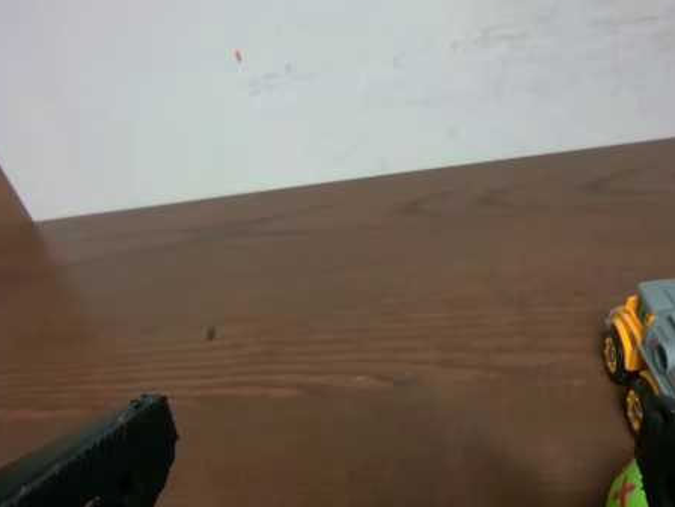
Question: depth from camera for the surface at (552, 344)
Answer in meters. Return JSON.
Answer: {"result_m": 0.315}

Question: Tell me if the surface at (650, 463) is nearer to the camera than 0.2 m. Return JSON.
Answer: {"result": true}

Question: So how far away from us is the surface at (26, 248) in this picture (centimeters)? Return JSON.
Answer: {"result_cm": 64.8}

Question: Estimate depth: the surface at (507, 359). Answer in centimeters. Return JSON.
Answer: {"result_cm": 31.5}

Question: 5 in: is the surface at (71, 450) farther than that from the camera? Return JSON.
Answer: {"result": false}

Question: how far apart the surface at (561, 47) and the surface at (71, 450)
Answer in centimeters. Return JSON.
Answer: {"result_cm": 56.2}

